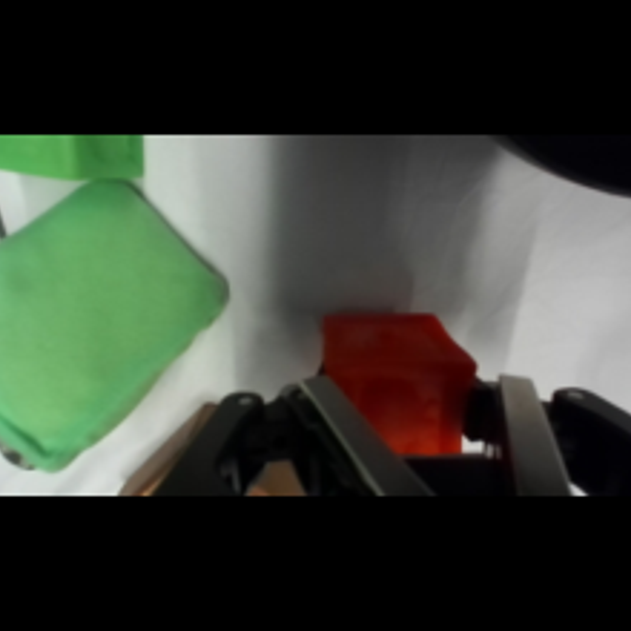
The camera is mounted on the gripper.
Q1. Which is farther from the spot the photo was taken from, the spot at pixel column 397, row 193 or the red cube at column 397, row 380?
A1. the spot at pixel column 397, row 193

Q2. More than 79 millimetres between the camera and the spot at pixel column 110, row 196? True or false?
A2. true

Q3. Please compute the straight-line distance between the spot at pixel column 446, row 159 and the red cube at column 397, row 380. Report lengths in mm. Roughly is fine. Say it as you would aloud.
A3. one hundred six millimetres

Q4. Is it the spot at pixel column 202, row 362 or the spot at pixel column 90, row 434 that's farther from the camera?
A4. the spot at pixel column 202, row 362

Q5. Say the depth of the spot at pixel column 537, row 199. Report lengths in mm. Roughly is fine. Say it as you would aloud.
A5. one hundred sixty-seven millimetres

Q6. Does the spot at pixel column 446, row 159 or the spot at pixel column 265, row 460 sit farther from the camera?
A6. the spot at pixel column 446, row 159

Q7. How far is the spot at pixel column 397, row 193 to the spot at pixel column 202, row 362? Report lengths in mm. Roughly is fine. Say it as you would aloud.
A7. one hundred thirty-five millimetres

